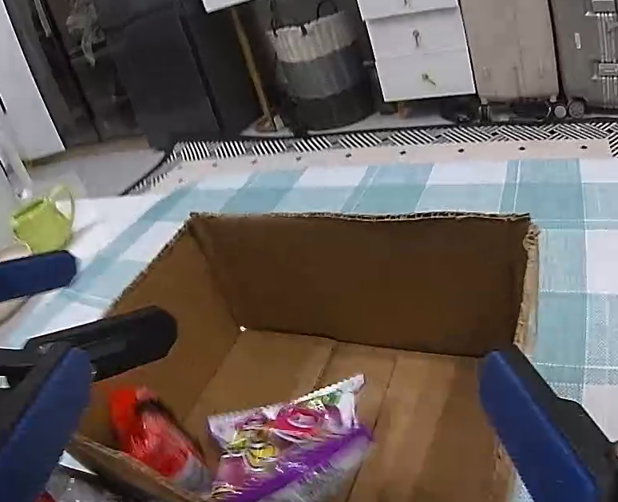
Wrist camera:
Operator: Tell me the distance from the viewpoint to point <382, 24>. Report lengths in inches.
Robot: 61.3
Operator: Tell me the distance from the viewpoint to point <263, 242>. Report lengths in inches.
Robot: 10.8
Operator: Tell me the distance from the viewpoint to point <207, 311>. Report lengths in inches.
Robot: 12.2
Operator: Tell me the distance from the viewpoint to point <564, 90>. Report lengths in inches.
Robot: 55.6
Operator: Tell me the distance from the viewpoint to point <568, 274>. Report lengths in inches.
Robot: 12.0
Operator: Tell me the distance from the viewpoint to point <461, 130>. Report lengths in inches.
Robot: 63.0
